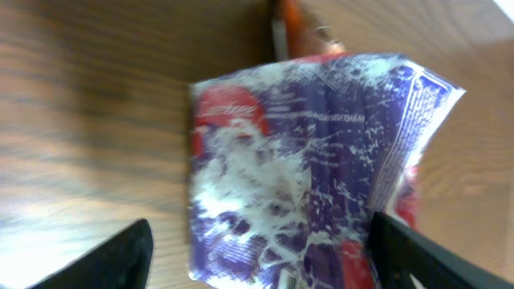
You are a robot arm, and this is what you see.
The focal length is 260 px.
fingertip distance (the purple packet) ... 1.9 inches
